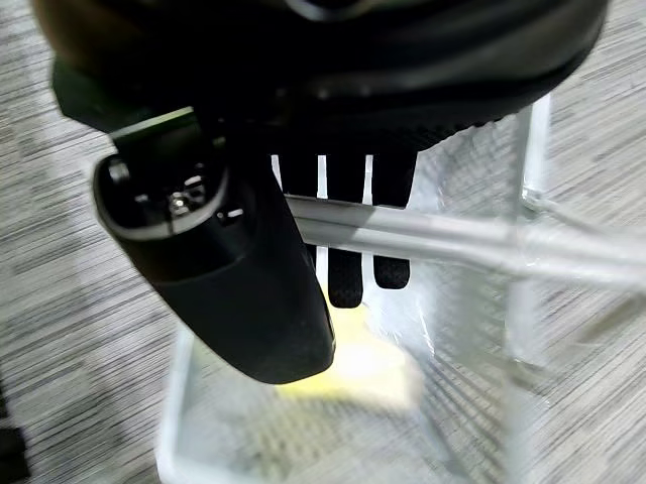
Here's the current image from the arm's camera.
Question: how far away is the spot at pixel (421, 250) from the camera in this shot
Measure in inches. Roughly is fine.
Answer: 5

Question: how about the spot at pixel (2, 395), is it farther than 9.1 inches from the camera
Return a boolean.
Answer: True

Question: I'd like to know the distance between the spot at pixel (2, 395) and the spot at pixel (171, 432). Measure in inches. Roughly is fine.
Answer: 21

Question: camera to the spot at pixel (374, 230) distance pls
Measure in inches. Roughly is fine.
Answer: 4

